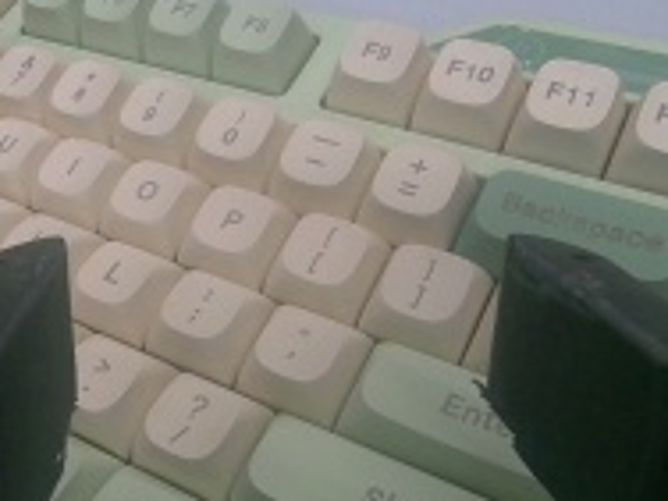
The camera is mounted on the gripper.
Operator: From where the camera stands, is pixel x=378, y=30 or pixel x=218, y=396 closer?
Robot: pixel x=218, y=396
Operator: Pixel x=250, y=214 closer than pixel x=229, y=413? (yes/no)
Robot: no
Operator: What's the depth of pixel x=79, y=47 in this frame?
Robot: 18.6 cm
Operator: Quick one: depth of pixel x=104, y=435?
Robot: 12.1 cm
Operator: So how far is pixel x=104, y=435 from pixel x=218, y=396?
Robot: 2.0 cm
